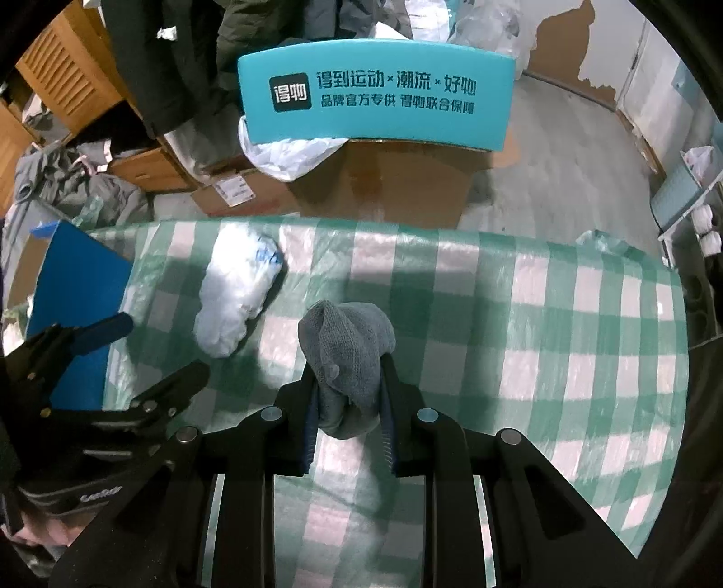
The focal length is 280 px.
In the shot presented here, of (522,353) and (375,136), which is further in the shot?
(375,136)

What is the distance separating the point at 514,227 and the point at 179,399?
710 millimetres

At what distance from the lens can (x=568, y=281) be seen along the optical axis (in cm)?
16.8

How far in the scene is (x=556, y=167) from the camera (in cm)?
63.3

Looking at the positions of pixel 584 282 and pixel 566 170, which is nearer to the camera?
pixel 584 282

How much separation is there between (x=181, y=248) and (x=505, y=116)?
38.9 centimetres

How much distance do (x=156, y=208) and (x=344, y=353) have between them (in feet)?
3.453

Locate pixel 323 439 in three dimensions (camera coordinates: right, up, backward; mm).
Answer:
(-19, -104, -178)

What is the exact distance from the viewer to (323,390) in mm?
96

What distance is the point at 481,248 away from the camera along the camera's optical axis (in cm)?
18.2

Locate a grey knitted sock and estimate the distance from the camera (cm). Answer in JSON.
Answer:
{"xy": [345, 353], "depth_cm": 9.5}

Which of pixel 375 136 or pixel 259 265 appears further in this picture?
pixel 375 136

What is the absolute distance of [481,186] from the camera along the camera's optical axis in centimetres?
63.6

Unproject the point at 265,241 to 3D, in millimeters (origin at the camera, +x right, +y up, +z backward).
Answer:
(-59, 35, -185)

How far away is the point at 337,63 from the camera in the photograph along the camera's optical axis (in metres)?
0.239

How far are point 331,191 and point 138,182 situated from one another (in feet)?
2.612

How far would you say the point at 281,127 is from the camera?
0.316 metres

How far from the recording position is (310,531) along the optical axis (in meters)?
0.153
